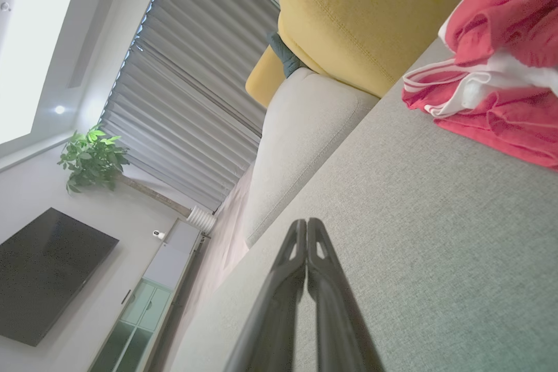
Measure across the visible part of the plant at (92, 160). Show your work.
Physical size: about 68.3 cm
Endpoints: (90, 129), (95, 184)
Apparent size = sqrt((95 - 90)^2 + (184 - 129)^2) = 55 px
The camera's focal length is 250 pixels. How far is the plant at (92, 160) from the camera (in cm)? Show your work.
Distance = focal length * physical size / apparent size = 250 * 68.3 / 55 = 310.5 cm
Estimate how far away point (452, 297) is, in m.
0.160
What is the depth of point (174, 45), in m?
3.202
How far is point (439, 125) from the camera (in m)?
0.241
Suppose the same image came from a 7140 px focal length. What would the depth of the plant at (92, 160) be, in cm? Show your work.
Distance = focal length * physical size / apparent size = 7140 * 68.3 / 55 = 8866.6 cm
